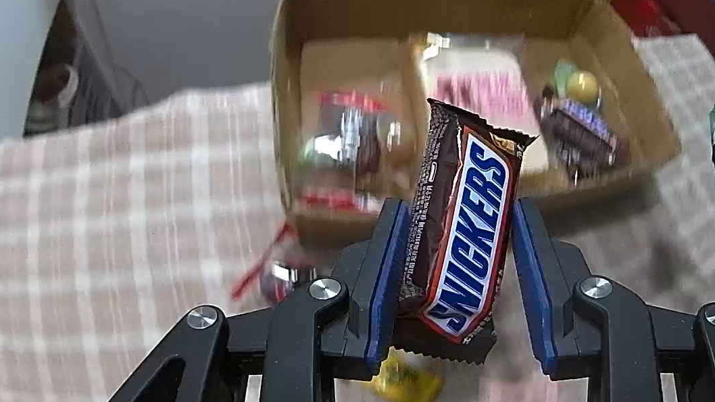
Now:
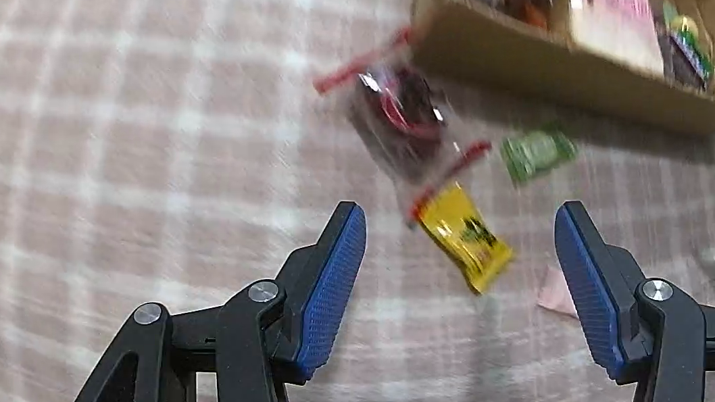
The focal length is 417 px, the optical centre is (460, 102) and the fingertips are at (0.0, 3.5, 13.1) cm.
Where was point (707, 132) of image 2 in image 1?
[627, 188]
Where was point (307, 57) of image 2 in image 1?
[220, 263]
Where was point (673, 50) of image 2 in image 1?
[566, 125]
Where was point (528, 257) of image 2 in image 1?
[459, 377]
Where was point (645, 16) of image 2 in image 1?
[516, 112]
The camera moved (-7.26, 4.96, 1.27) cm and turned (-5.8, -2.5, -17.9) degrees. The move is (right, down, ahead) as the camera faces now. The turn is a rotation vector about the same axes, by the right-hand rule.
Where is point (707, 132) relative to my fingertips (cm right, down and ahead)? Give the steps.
Same point in image 1: (627, 188)
Lens distortion: too large to triangulate
Estimated depth ≈ 27.8 cm
Right of the camera ≈ 18.9 cm
Down from the camera ≈ 2.2 cm
From the fingertips = (right, down, depth) - fingertips = (18.9, 2.2, 27.8) - (0.0, 3.5, 13.1) = (18.9, -1.3, 14.7) cm
Between the fingers? no
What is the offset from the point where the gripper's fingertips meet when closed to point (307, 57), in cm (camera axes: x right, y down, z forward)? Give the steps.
Same point in image 1: (220, 263)
Lens distortion: too large to triangulate
Estimated depth ≈ 20.1 cm
Right of the camera ≈ -7.8 cm
Down from the camera ≈ -2.3 cm
From the fingertips = (right, down, depth) - fingertips = (-7.8, -2.3, 20.1) - (0.0, 3.5, 13.1) = (-7.8, -5.8, 7.0) cm
Between the fingers? no
